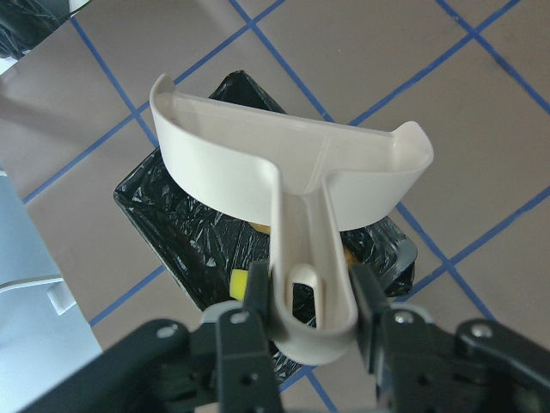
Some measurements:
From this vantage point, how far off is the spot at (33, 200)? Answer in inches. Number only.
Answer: 26.1
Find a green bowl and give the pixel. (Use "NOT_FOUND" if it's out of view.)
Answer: NOT_FOUND
